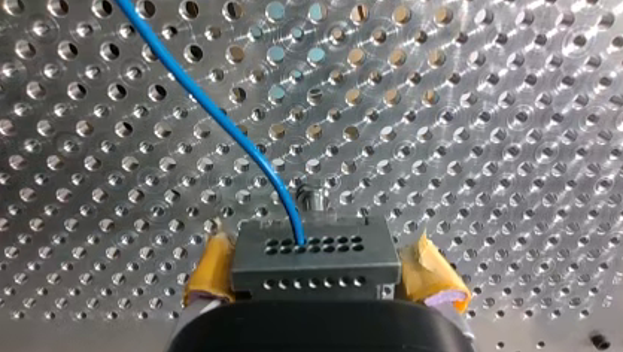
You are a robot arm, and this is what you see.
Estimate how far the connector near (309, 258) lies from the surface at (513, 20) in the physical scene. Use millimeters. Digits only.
174

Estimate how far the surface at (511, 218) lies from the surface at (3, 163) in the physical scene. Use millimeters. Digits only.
291

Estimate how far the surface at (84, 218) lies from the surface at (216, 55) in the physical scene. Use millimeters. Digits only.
126

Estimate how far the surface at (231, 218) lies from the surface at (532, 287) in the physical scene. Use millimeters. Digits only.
202

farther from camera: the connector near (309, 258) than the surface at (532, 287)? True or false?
False

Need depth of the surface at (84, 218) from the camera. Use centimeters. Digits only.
26

